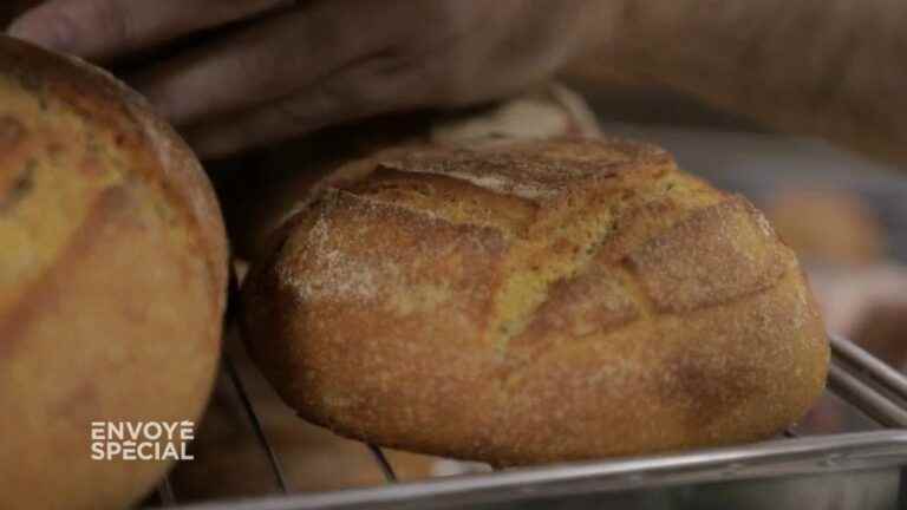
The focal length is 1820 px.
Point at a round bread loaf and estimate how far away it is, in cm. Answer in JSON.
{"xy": [536, 305], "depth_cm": 51.8}
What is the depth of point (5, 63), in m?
0.478
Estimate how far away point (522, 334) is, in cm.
51.2
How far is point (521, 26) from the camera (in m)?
0.652
